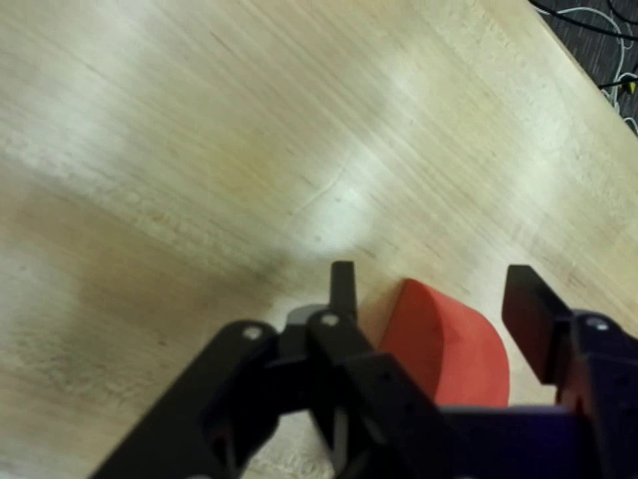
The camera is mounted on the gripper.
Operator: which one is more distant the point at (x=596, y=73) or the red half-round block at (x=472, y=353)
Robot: point at (x=596, y=73)
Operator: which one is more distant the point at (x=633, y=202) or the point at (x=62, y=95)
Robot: point at (x=633, y=202)
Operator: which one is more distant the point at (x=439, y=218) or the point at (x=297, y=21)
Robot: point at (x=439, y=218)
